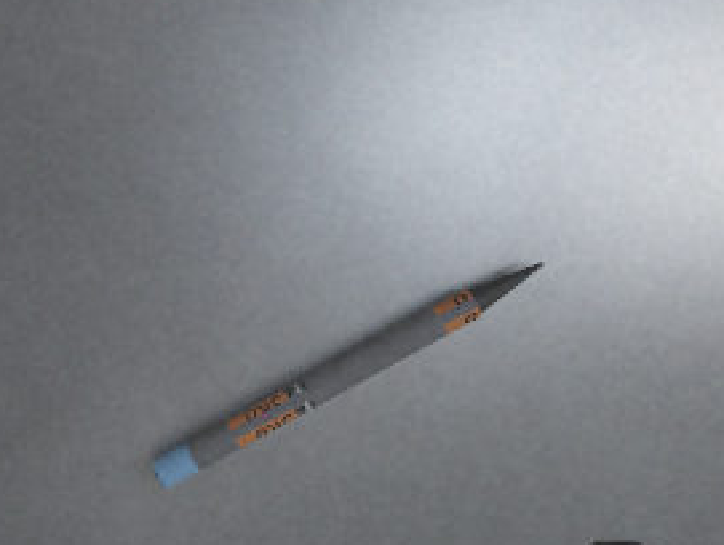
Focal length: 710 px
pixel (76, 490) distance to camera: 9.2 inches.
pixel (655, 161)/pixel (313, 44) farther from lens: Pixel (655, 161).
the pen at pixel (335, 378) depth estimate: 9.5 inches.
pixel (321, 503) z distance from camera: 10.3 inches.
